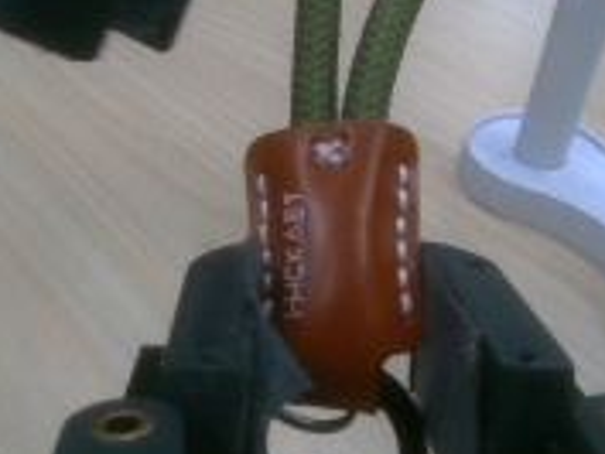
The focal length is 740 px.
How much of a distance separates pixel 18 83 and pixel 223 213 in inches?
5.06

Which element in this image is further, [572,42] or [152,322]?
[572,42]

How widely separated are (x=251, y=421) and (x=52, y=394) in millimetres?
146

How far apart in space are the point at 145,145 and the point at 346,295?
0.758 feet

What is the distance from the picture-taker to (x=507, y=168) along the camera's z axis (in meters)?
0.29

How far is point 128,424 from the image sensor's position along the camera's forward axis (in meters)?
0.07

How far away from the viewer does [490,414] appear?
0.08m

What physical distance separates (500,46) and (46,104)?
23.3 centimetres

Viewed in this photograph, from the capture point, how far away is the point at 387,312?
90 millimetres

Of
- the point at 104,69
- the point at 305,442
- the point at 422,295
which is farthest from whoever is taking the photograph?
the point at 104,69

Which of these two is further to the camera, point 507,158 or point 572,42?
point 507,158

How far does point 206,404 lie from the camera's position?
0.237 ft

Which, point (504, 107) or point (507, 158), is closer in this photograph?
point (507, 158)

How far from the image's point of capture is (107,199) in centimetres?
27.5

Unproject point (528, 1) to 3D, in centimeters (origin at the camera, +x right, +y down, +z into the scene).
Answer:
(13.1, -13.2, 44.6)

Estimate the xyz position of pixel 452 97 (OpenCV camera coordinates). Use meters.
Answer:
(0.070, -0.060, 0.354)

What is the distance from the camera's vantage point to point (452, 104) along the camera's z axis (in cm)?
34.8

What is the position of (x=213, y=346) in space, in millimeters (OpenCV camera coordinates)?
(-9, 12, 75)

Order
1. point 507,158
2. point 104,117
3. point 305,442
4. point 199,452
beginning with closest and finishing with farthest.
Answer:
point 199,452 < point 305,442 < point 507,158 < point 104,117

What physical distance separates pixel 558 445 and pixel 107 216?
0.718 feet

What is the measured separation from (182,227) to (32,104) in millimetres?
106

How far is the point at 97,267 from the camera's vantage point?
24.8 centimetres

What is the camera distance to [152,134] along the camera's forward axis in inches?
12.21
